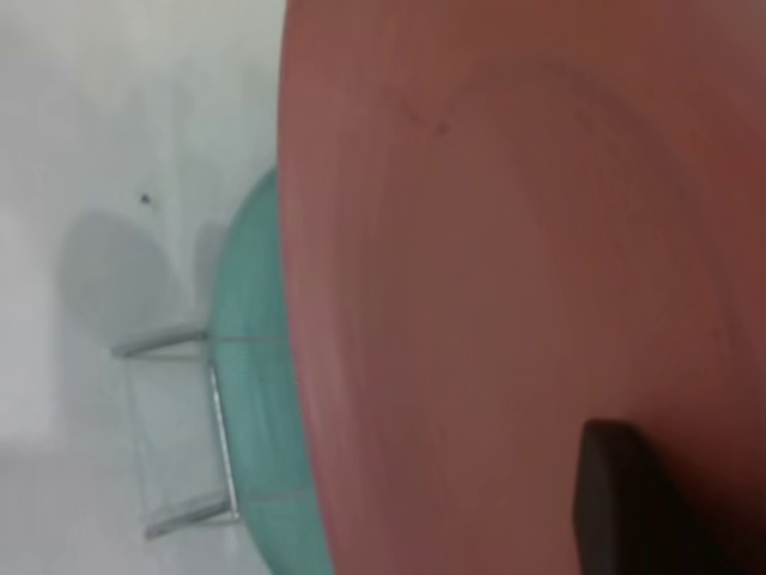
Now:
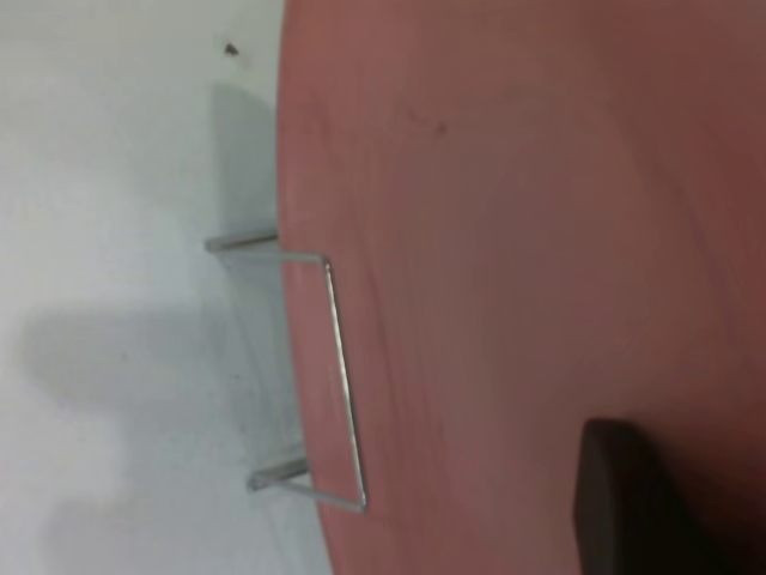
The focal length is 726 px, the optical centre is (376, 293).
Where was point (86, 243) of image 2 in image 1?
[26, 342]
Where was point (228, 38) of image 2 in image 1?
[144, 190]
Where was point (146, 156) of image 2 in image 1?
[76, 276]
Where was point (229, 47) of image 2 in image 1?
[144, 196]
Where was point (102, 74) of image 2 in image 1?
[46, 216]
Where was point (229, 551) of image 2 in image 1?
out of view
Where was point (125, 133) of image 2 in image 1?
[61, 259]
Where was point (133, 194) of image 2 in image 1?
[64, 305]
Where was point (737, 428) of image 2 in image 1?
on the gripper
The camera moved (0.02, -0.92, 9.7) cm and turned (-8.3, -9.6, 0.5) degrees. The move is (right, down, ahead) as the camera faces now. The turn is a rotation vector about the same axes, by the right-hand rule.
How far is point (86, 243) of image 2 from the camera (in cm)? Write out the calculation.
In image 1: (26, 342)
Lens distortion: small
Corrected for the turn = (26, 342) rotated by (8.3, 9.6, -0.5) degrees = (166, 239)
Parallax in x = 166 - 86 = 80 px
Pixels from centre = 166 - 376 = -210 px
Depth = (focal length × move right - pixels from centre × move ahead) / parallax = (726 × 0.02 - (-210) × 9.7) / 80 = (14.52 - (-2037)) / 80 = 2051.52 / 80 = 25.6 cm
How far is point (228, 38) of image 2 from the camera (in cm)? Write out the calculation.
In image 1: (144, 190)
Lens distortion: small
Corrected for the turn = (144, 190) rotated by (8.3, 9.6, -0.5) degrees = (266, 87)
Parallax in y = 87 - 38 = 49 px
Pixels from centre = 87 - 293 = -206 px
Depth = (focal length × move down - pixels from centre × move ahead) / parallax = (726 × (-0.92) - (-206) × 9.7) / 49 = (-667.92 - (-1998.2)) / 49 = 1330.28 / 49 = 27.1 cm
